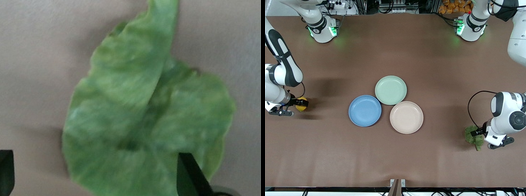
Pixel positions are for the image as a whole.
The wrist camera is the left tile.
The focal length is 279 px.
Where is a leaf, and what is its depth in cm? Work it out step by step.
Pixel: (147, 115)
Edges: (90, 68), (225, 135)
Span in pixels = √((225 − 90)² + (135 − 68)²) = 151 px
True span ≈ 9.6 cm
Depth = focal length × true span / span in pixels = 279 × 9.6 / 151 = 17.7 cm
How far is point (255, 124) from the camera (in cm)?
17.8
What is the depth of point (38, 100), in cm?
18.2
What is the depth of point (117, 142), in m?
0.180
